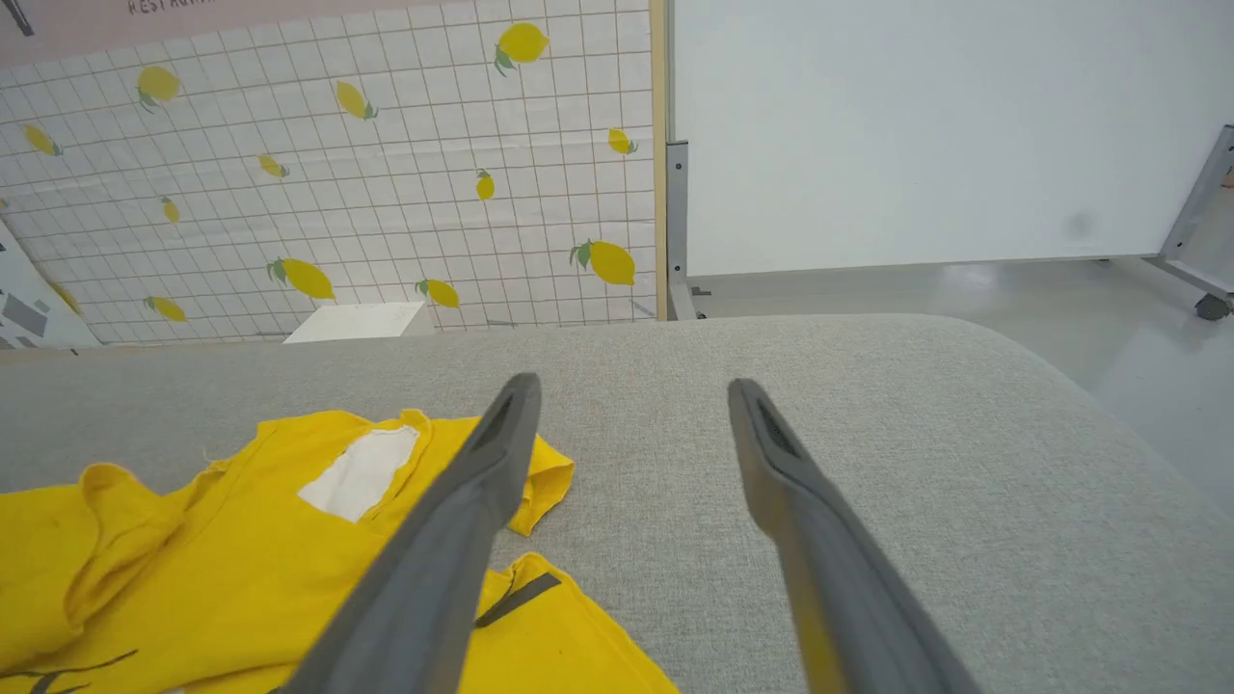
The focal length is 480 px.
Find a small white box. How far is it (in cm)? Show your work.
Pixel: (356, 321)
Edge pixels: (301, 325), (428, 317)
Size in the image = sqrt((428 - 301)**2 + (325 - 317)**2) = 127 px
Physical size ~ 23.7 cm
Distance from the camera = focal length * physical size / size in the image = 480 * 23.7 / 127 = 89.6 cm
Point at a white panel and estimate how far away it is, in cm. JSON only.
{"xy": [917, 134], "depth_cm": 89.9}
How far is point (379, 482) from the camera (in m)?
0.253
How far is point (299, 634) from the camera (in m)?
0.187
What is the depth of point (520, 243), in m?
0.846
